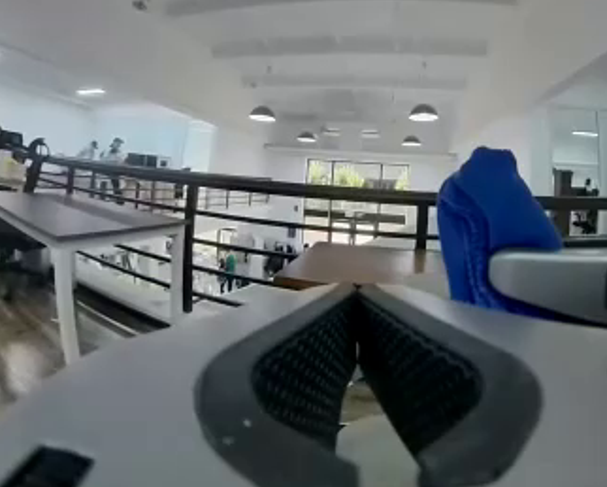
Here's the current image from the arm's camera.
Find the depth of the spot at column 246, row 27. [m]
3.724 metres

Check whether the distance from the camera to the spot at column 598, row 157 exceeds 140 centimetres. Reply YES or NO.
YES

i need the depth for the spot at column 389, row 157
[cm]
609.8 centimetres

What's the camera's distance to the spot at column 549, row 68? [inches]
76.8 inches

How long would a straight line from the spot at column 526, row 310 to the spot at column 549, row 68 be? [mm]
3563 millimetres

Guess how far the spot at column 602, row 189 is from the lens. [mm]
2849 millimetres

